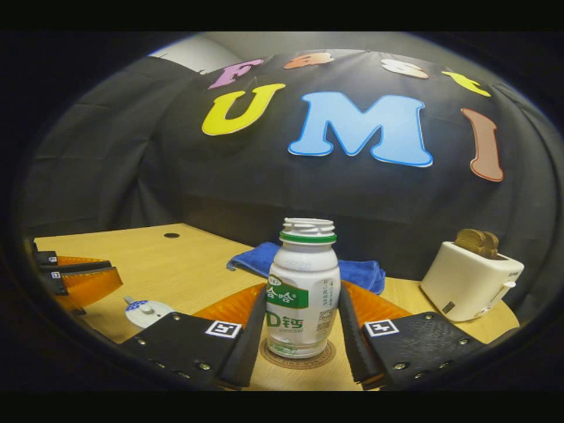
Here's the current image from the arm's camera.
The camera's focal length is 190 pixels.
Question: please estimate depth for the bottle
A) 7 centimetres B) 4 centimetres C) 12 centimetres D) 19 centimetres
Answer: C

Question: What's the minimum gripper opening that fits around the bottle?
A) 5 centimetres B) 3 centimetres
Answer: A

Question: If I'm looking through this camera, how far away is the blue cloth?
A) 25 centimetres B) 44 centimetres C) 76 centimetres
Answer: B

